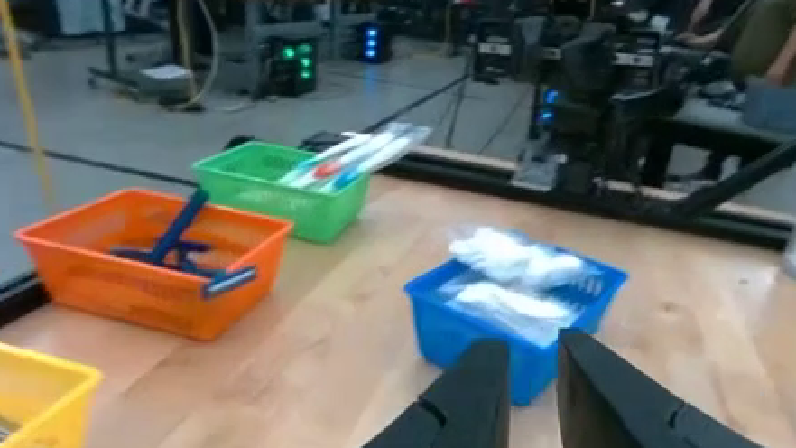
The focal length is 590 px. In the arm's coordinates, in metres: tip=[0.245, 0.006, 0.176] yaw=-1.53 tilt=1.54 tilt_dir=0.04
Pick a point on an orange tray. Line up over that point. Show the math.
Orange tray: pixel (147, 277)
Where the gripper would land: below the image
Error right in the image ≈ -0.207 m
Error up in the image ≈ 0.244 m
Image right, in the arm's axes = (cos(yaw), sin(yaw)) = (cos(-1.53), sin(-1.53)) = (0.041, -0.999)
Image up, in the arm's axes = (-sin(yaw), cos(yaw)) = (0.999, 0.041)
Move = error right · image right + error up · image up = -0.207 · (0.041, -0.999) + 0.244 · (0.999, 0.041) = (0.235, 0.217) m
New position = tip + move = (0.245, 0.006) + (0.235, 0.217) = (0.480, 0.223) m
Length of the move = √(0.235² + 0.217²) = 0.320 m
Lined up before the move (within 0.02 m)? 0.320 ≥ 0.02, so no
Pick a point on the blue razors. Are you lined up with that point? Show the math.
Blue razors: pixel (172, 239)
Where the gripper would land: below the image
Error right in the image ≈ -0.226 m
Error up in the image ≈ 0.317 m
Image right, in the arm's axes = (cos(yaw), sin(yaw)) = (cos(-1.53), sin(-1.53)) = (0.041, -0.999)
Image up, in the arm's axes = (-sin(yaw), cos(yaw)) = (0.999, 0.041)
Move = error right · image right + error up · image up = -0.226 · (0.041, -0.999) + 0.317 · (0.999, 0.041) = (0.307, 0.239) m
New position = tip + move = (0.245, 0.006) + (0.307, 0.239) = (0.552, 0.245) m
Length of the move = √(0.307² + 0.239²) = 0.389 m
Lined up (within 0.02 m)? 0.389 ≥ 0.02, so no
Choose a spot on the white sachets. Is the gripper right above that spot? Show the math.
White sachets: pixel (508, 259)
Where the gripper would land: below the image
Error right in the image ≈ 0.024 m
Error up in the image ≈ 0.277 m
Image right, in the arm's axes = (cos(yaw), sin(yaw)) = (cos(-1.53), sin(-1.53)) = (0.041, -0.999)
Image up, in the arm's axes = (-sin(yaw), cos(yaw)) = (0.999, 0.041)
Move = error right · image right + error up · image up = 0.024 · (0.041, -0.999) + 0.277 · (0.999, 0.041) = (0.278, -0.013) m
New position = tip + move = (0.245, 0.006) + (0.278, -0.013) = (0.523, -0.007) m
Length of the move = √(0.278² + (-0.013)²) = 0.278 m
Lined up (within 0.02 m)? 0.278 ≥ 0.02, so no
